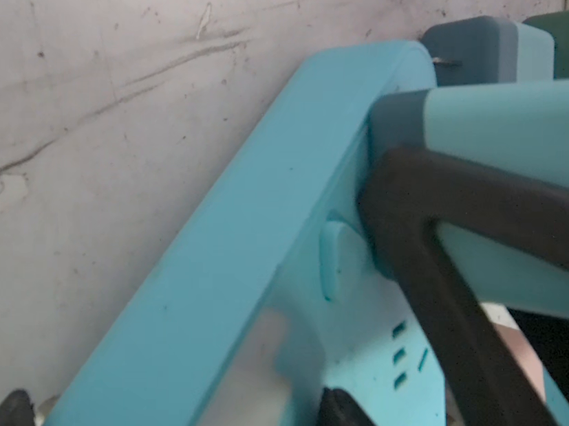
Q: Let me check the distance from the spot at pixel (419, 400) to the socket located at (210, 284).
A: approx. 8 centimetres
Q: Checking: how far is the plug located at (532, 157) from my camera right now?
A: approx. 10 centimetres
Q: Range to the socket located at (210, 284)?
A: approx. 9 centimetres
Q: The spot at pixel (404, 340) or the spot at pixel (45, 411), farther from camera?
A: the spot at pixel (404, 340)
Q: The spot at pixel (523, 181) is how far from the camera?
A: approx. 9 centimetres
Q: Report the depth value at the spot at pixel (104, 143).
A: approx. 11 centimetres
Q: Work out how far the spot at pixel (419, 400) is from the camera's viewpoint.
A: approx. 15 centimetres
Q: How far does the camera sit from the spot at pixel (453, 1)?
A: approx. 20 centimetres
